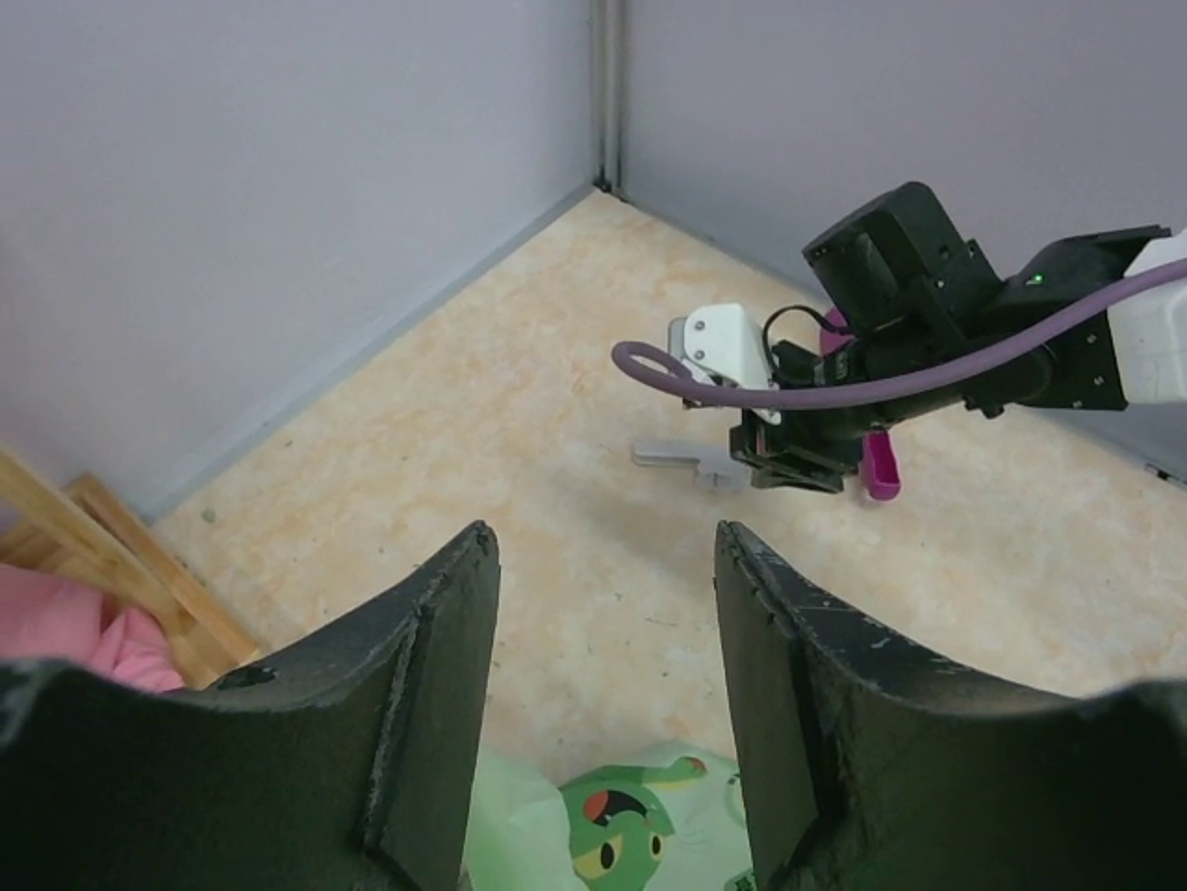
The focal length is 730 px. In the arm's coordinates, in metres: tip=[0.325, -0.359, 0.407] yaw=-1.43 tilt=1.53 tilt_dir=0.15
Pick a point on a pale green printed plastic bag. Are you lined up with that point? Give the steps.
Pale green printed plastic bag: pixel (653, 821)
Spot straight below the gripper: (622, 812)
Offset right in the picture ≈ 0.016 m
Offset up in the picture ≈ -0.003 m
Picture right, in the arm's axes = (cos(yaw), sin(yaw)) = (cos(-1.43), sin(-1.43)) = (0.140, -0.990)
Picture up, in the arm's axes = (-sin(yaw), cos(yaw)) = (0.990, 0.140)
Move = offset right * picture right + offset up * picture up = 0.016 * (0.140, -0.990) + (-0.003) * (0.990, 0.140) = (-0.001, -0.016) m
Goal = tip + move = (0.325, -0.359) + (-0.001, -0.016) = (0.324, -0.375) m
Distance to move = sqrt((-0.001)^2 + (-0.016)^2) = 0.016 m
Lined up (within 0.02 m)? 0.016 < 0.02, so yes
